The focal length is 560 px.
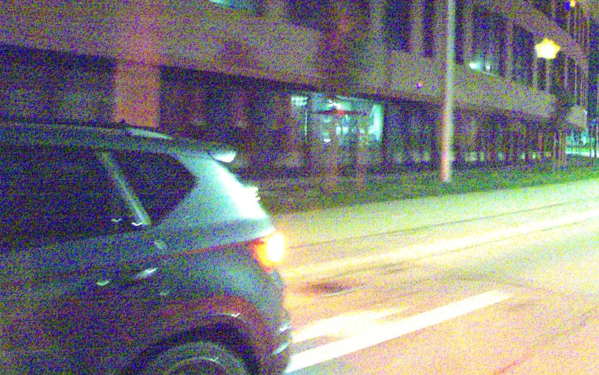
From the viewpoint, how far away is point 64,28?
11.4 meters

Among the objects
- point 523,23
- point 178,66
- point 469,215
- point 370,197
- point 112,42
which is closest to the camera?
point 469,215

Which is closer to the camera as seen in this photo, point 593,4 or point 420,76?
point 420,76

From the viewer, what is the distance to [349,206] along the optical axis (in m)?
11.7

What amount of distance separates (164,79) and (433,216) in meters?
8.91

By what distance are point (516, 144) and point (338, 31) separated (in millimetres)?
23827

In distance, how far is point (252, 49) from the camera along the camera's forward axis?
14.8 metres

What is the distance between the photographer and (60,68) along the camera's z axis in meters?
13.4

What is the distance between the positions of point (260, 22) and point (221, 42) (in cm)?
140

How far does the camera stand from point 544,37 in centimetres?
3091

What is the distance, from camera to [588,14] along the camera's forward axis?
41140 mm

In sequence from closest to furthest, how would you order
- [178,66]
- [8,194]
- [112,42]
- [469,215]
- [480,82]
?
[8,194] → [469,215] → [112,42] → [178,66] → [480,82]

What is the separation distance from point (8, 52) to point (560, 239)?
1189 centimetres

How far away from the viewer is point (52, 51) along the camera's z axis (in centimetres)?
1303

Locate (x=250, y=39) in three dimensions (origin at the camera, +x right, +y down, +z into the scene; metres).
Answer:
(-1.32, -3.82, 14.66)

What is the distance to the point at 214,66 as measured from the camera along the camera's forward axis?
50.1ft

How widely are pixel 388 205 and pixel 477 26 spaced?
1546cm

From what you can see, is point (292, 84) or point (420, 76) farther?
point (420, 76)

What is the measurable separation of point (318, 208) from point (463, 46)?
14.7 metres

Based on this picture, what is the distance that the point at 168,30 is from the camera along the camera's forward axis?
42.8 ft

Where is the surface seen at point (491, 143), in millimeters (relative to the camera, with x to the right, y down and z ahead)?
(10543, -2345, 30401)

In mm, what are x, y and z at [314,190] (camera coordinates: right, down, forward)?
(377, 48, 13591)

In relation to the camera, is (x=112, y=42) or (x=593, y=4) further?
(x=593, y=4)
